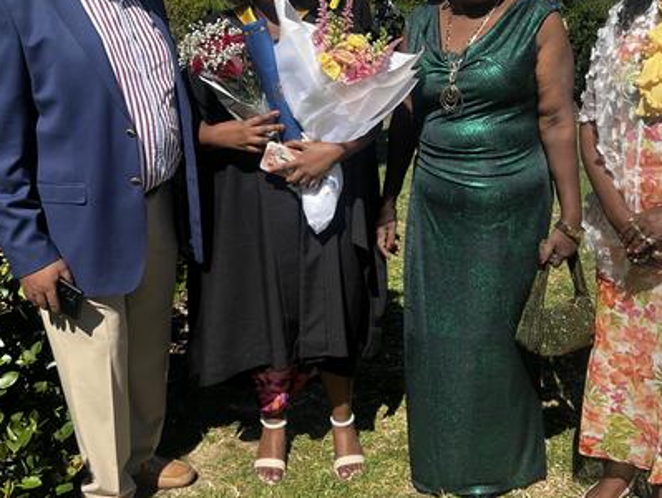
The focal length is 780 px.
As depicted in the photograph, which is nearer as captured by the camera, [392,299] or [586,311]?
[586,311]

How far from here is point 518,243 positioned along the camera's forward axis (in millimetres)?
2793

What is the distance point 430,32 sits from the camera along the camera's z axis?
2749 millimetres

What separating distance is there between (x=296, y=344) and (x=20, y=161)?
4.20 feet

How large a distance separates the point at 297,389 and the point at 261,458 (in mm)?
332

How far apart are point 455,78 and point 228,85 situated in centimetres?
79

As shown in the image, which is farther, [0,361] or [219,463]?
[219,463]

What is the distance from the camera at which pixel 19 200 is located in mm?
2393

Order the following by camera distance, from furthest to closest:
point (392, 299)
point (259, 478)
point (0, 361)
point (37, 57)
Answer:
point (392, 299) → point (259, 478) → point (0, 361) → point (37, 57)

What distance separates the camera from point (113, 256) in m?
2.56

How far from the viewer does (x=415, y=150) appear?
2.98 m

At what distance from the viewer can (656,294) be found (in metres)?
2.52

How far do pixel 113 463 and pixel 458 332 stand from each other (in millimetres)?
1339

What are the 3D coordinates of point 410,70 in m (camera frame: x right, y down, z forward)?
(0.28, -0.62, 2.66)

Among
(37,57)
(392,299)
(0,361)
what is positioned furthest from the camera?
(392,299)

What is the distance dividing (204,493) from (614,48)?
2366 mm

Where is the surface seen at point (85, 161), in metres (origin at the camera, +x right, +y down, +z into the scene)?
(-0.75, -0.27, 2.43)

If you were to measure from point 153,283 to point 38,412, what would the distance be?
70 centimetres

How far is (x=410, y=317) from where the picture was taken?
3028 mm

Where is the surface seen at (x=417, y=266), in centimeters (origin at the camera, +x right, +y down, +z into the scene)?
(33, 7, 295)

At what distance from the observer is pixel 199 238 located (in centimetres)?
289

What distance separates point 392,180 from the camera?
10.1 feet

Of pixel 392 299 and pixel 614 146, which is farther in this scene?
pixel 392 299
